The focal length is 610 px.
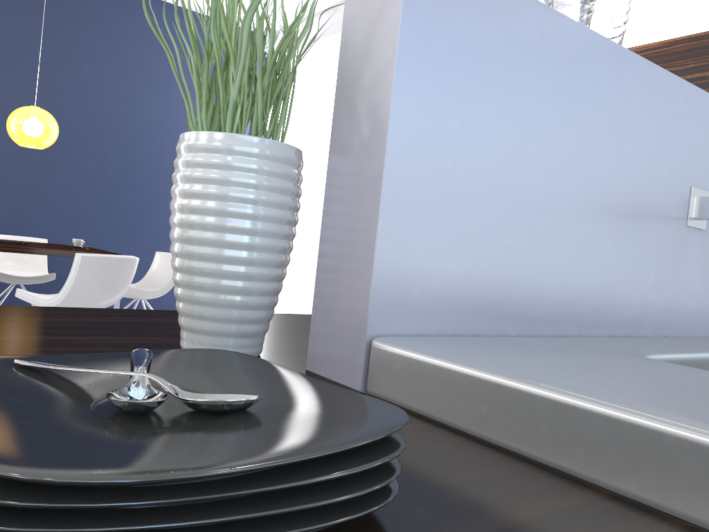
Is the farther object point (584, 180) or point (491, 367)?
point (584, 180)

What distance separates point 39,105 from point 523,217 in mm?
6483

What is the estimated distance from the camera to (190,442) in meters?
0.27

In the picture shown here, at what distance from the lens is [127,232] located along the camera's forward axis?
6.68 meters

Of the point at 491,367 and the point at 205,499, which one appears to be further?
the point at 491,367

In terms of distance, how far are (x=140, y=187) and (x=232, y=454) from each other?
6.93 metres

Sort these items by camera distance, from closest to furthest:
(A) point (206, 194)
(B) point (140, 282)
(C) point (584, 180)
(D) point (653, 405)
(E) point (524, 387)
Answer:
(D) point (653, 405), (E) point (524, 387), (A) point (206, 194), (C) point (584, 180), (B) point (140, 282)

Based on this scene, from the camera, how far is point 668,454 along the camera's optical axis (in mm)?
362

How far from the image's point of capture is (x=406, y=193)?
61 cm

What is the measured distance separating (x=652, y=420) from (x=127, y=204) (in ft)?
22.5

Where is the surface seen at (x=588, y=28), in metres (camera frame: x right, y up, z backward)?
(0.29, 0.30, -0.77)

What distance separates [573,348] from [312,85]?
6898 millimetres

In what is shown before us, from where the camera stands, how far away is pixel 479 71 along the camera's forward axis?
0.66 m

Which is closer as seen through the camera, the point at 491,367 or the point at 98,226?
the point at 491,367

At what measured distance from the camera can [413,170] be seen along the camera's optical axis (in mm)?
616

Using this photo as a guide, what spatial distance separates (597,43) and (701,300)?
491 mm

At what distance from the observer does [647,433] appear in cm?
37

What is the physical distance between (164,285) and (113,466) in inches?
210

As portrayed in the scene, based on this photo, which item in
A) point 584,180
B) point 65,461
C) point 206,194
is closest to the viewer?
point 65,461

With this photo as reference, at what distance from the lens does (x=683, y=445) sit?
0.36 metres

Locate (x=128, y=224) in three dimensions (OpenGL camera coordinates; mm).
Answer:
(-2462, 449, -6688)

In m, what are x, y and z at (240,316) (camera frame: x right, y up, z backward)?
(-0.13, -0.06, -0.68)

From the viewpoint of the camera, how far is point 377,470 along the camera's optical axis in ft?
1.00
